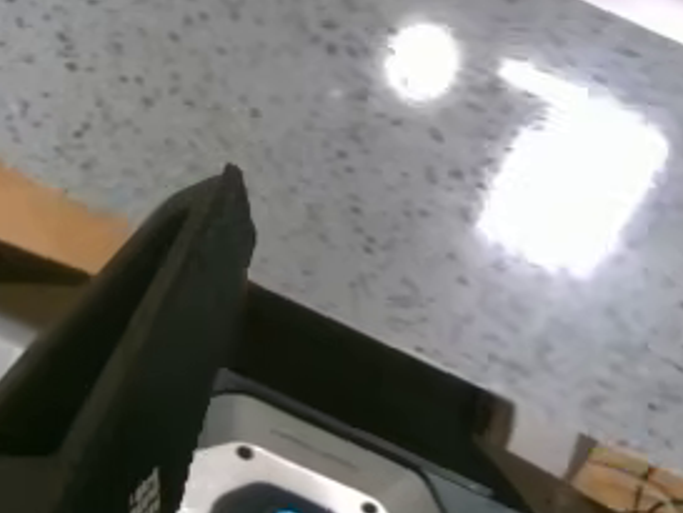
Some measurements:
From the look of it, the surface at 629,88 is 21.8cm from the camera.
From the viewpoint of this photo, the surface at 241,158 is 26.8cm away.
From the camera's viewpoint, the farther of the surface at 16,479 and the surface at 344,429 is the surface at 344,429.
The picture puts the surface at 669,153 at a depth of 22.2cm.
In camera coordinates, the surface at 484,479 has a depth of 37.2cm.
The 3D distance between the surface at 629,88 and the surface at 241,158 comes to 12.3cm.
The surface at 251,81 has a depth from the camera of 25.4cm.
